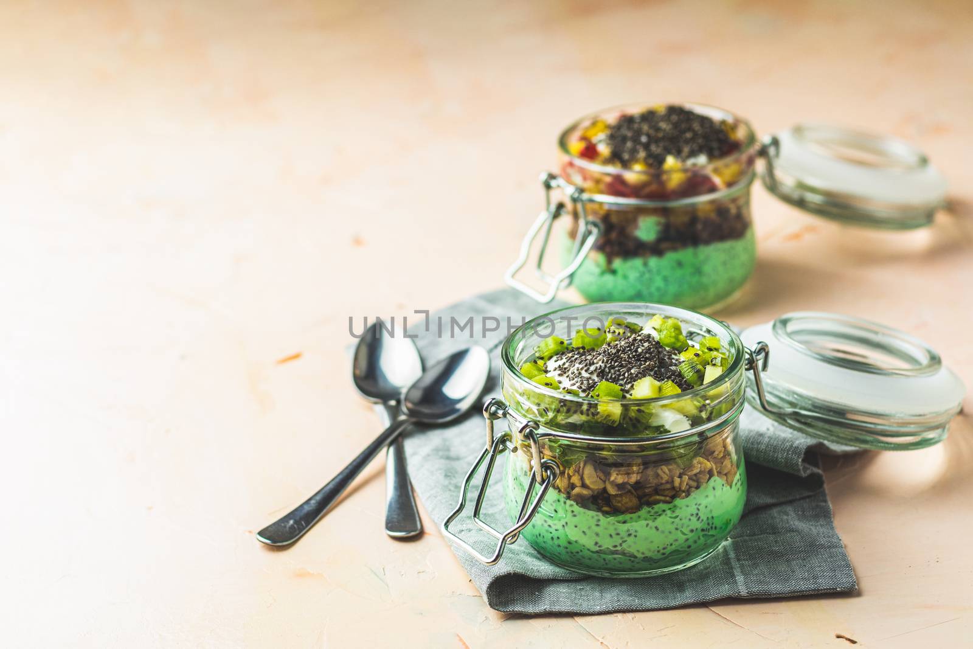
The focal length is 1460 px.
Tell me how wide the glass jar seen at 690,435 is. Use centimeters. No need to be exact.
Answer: 9cm
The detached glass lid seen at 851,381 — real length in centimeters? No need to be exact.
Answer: 9cm
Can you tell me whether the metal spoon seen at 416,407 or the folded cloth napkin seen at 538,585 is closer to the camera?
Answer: the folded cloth napkin
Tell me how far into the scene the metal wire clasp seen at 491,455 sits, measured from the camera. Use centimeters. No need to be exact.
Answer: 53cm
